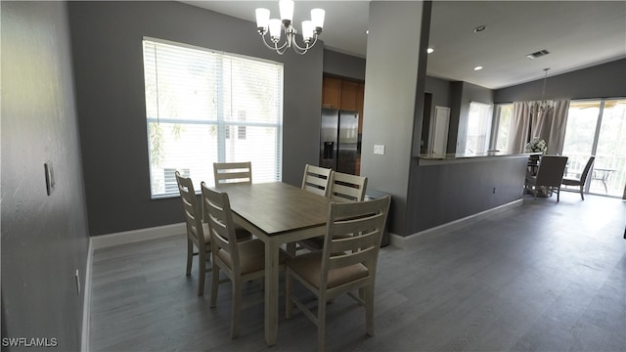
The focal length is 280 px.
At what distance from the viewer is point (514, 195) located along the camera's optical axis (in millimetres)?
5297

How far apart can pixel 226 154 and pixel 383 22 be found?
8.17 feet

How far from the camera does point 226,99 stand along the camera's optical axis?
362 cm

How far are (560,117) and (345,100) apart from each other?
571cm

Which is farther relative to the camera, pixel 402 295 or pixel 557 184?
pixel 557 184

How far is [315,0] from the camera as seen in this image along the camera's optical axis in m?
3.13

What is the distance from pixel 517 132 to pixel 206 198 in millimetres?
8835

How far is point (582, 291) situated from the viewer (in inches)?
95.4

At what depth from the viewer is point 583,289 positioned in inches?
96.7

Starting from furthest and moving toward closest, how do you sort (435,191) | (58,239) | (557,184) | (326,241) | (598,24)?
1. (557,184)
2. (598,24)
3. (435,191)
4. (326,241)
5. (58,239)

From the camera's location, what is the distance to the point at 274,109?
4.07m

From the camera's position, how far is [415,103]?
9.84ft

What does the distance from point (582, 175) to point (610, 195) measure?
1.45 metres

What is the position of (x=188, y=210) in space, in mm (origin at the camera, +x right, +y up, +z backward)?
(-956, -266, -2176)

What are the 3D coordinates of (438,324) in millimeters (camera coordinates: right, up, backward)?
(868, -1024, -1961)

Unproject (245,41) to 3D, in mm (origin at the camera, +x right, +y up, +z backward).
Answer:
(-875, 1731, -3652)

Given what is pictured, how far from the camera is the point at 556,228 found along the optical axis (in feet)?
13.6

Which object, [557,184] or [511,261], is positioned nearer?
[511,261]

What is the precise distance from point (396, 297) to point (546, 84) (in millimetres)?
8175

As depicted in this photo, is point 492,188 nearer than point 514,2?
No

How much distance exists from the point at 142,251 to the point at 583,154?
932 cm

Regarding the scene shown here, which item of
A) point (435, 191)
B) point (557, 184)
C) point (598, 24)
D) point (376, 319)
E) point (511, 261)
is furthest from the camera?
point (557, 184)

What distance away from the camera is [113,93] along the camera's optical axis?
2.88 metres
